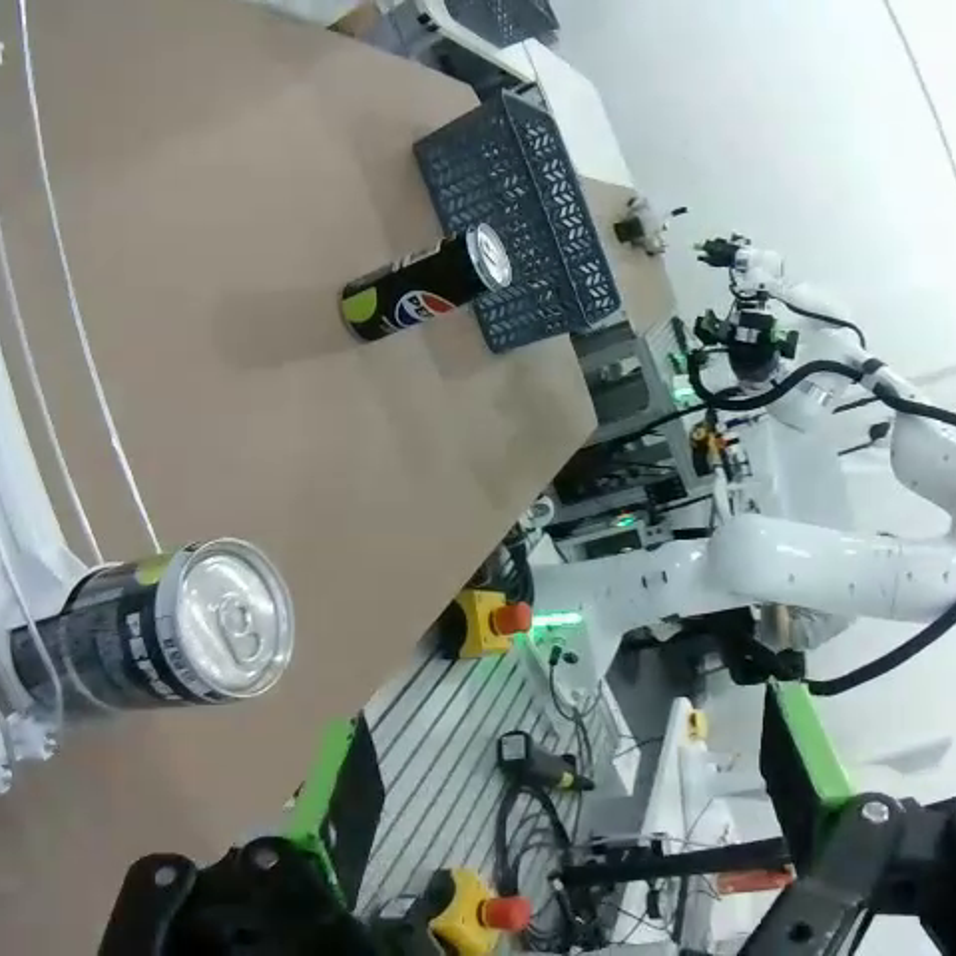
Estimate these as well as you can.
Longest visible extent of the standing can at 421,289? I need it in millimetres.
Somewhere around 150 mm.
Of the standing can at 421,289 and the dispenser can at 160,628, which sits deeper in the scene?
My answer is the standing can.
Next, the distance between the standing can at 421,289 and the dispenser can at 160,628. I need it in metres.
It comes to 0.419 m.
